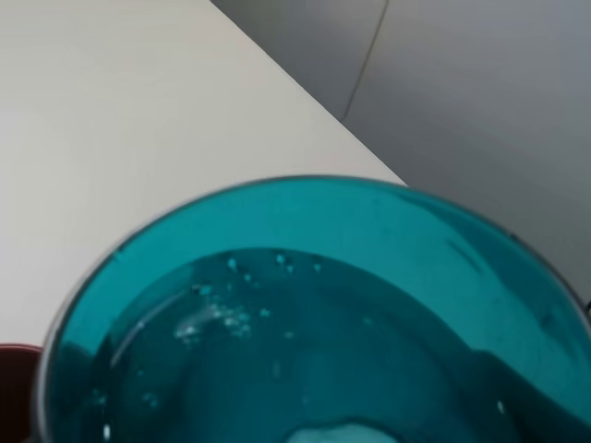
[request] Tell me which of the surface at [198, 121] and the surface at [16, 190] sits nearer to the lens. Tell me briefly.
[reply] Looks like the surface at [16, 190].
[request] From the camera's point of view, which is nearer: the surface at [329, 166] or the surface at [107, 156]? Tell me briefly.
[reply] The surface at [107, 156] is nearer.
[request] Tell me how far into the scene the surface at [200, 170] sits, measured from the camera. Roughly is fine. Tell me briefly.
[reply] 48 cm.
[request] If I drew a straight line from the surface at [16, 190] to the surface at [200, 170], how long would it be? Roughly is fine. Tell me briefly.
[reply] That's roughly 14 cm.
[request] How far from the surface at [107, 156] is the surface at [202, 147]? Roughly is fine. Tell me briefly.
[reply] Estimated: 8 cm.
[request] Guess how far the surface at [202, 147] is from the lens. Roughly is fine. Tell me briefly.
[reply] I'd estimate 50 cm.
